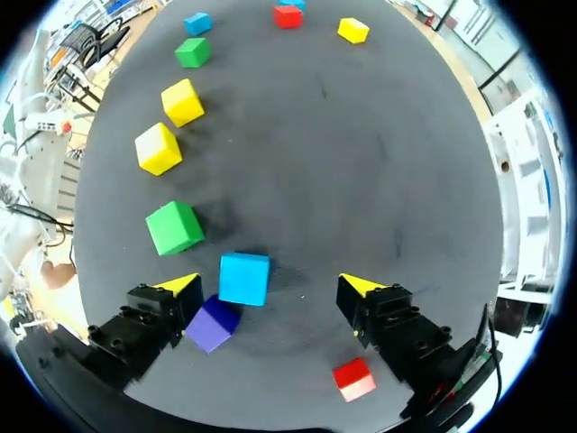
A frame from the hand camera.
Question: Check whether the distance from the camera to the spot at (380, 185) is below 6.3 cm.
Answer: no

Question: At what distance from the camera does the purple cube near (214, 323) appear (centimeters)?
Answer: 10.8 cm

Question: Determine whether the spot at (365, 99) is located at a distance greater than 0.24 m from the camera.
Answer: no

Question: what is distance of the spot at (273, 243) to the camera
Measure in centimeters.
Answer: 14.5 cm

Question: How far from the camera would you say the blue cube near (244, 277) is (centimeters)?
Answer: 11.3 cm

